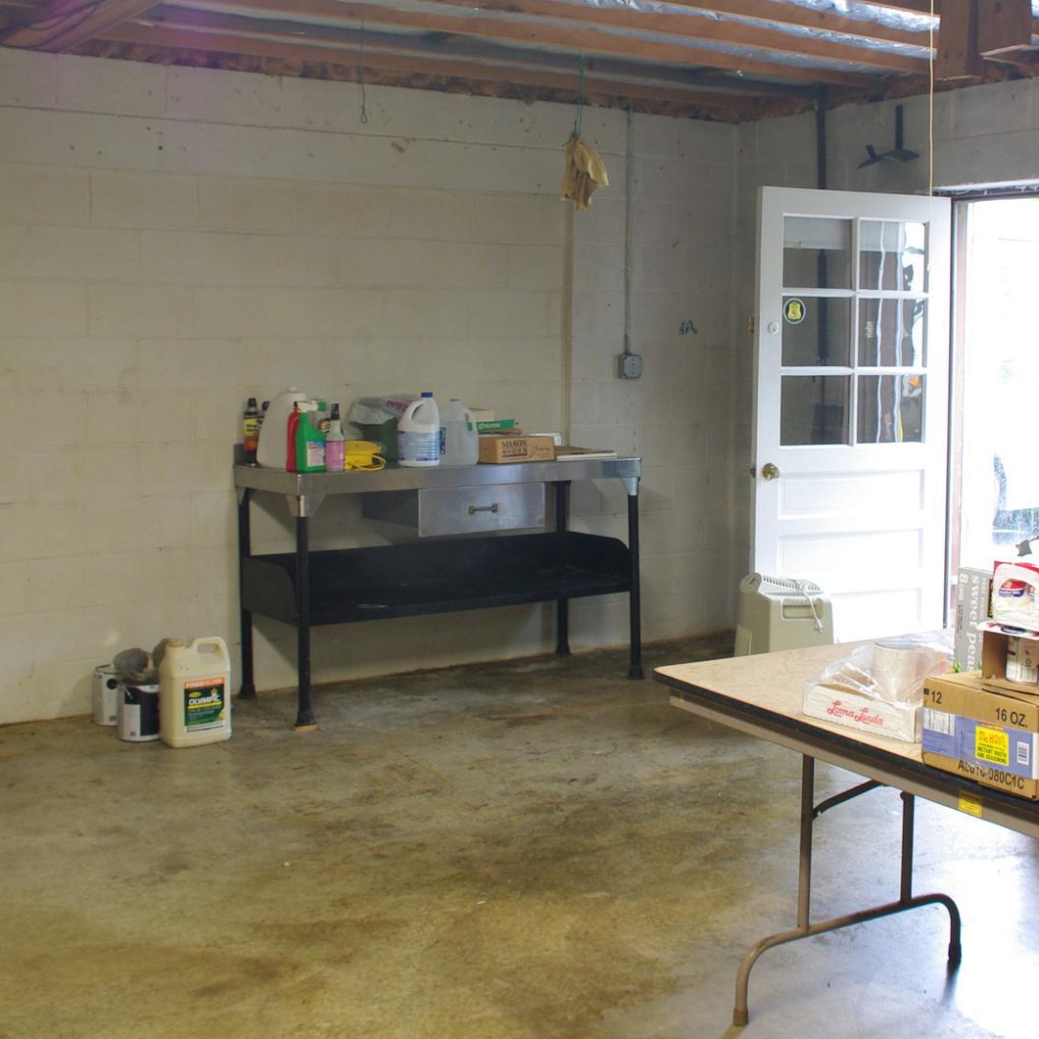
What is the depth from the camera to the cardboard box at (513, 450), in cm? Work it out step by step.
Edges: (479, 450), (557, 446)
Physical span parallel to the image plane: about 32.0 cm
Apparent span = sqrt((557 - 479)^2 + (450 - 446)^2) = 78 px
Focal length: about 1500 px
Depth = focal length * physical span / apparent span = 1500 * 32.0 / 78 = 615.4 cm
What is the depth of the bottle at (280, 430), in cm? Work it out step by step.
Edges: (296, 391), (266, 468)
Physical span parallel to the image plane: about 31.0 cm
Apparent span = sqrt((296 - 266)^2 + (468 - 391)^2) = 83 px
Depth = focal length * physical span / apparent span = 1500 * 31.0 / 83 = 560.2 cm
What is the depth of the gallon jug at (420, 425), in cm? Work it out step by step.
Edges: (421, 393), (421, 467)
Physical span parallel to the image plane: about 29.1 cm
Apparent span = 467 - 393 = 74 px
Depth = focal length * physical span / apparent span = 1500 * 29.1 / 74 = 589.9 cm
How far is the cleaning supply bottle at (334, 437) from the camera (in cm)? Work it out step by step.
Edges: (333, 403), (336, 472)
Physical span parallel to the image plane: about 25.9 cm
Apparent span = sqrt((336 - 333)^2 + (472 - 403)^2) = 69 px
Depth = focal length * physical span / apparent span = 1500 * 25.9 / 69 = 563.0 cm
